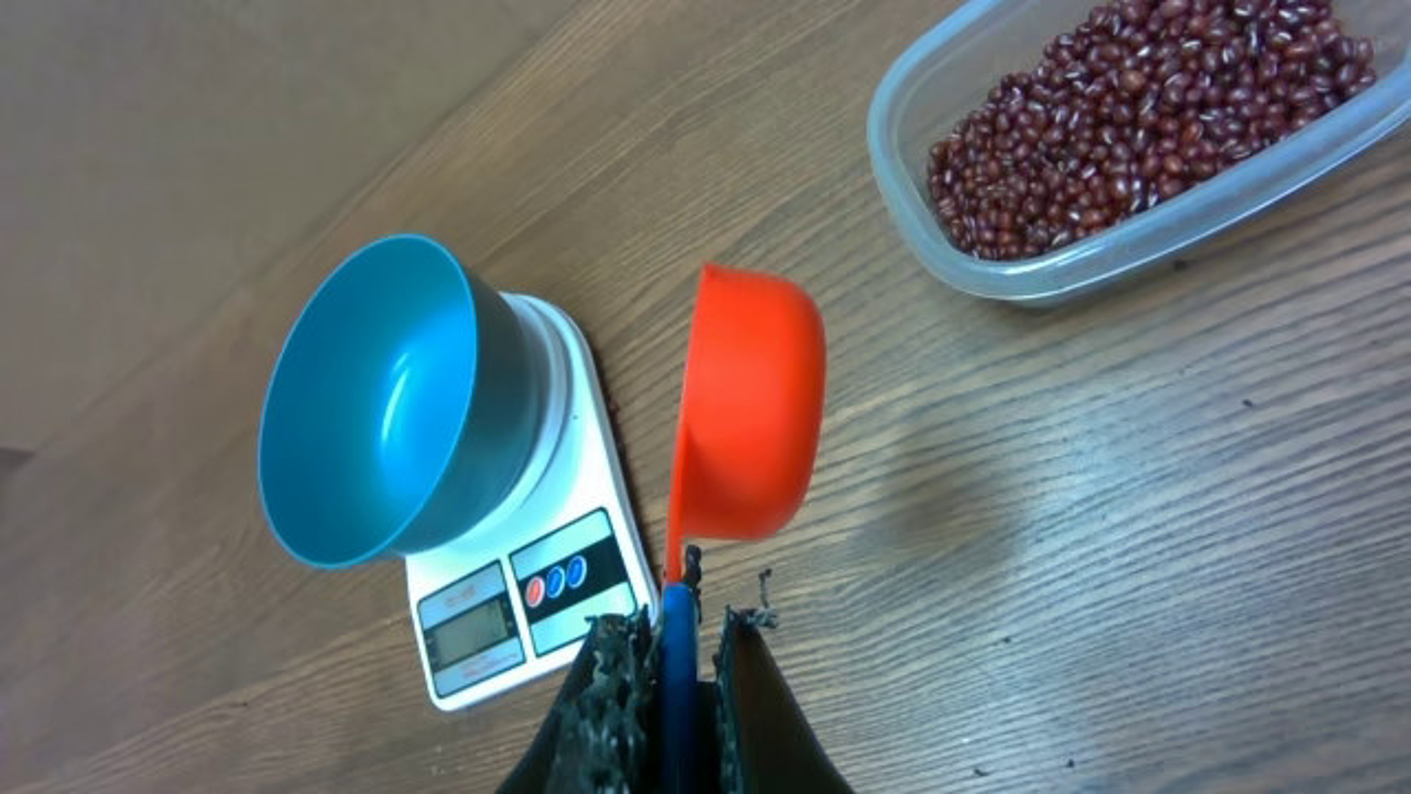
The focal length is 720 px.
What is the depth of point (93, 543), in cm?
69.1
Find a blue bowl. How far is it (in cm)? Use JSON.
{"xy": [400, 422], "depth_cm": 42.6}
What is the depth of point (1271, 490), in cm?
24.0
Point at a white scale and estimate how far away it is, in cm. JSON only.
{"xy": [541, 570], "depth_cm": 36.7}
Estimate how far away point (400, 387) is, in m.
0.428
